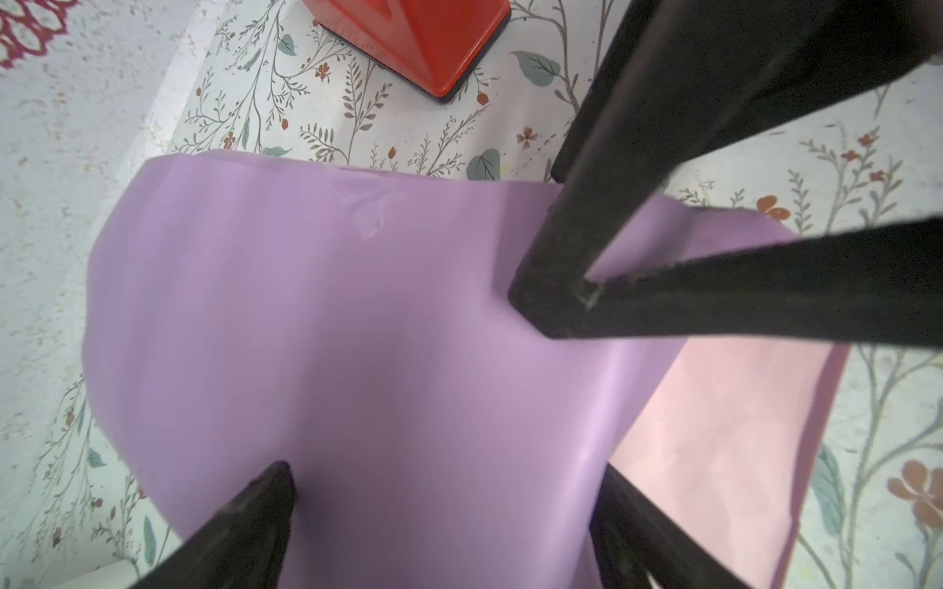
Q: Report the horizontal and vertical correction that brings the gripper in line with the lilac paper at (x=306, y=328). Reply in plain English.
A: 4.1 cm to the left and 3.7 cm up.
Q: From the fingertips, how far forward (along the gripper axis) is the lilac paper? Reply in plain English.
A: Looks like 1.7 cm.
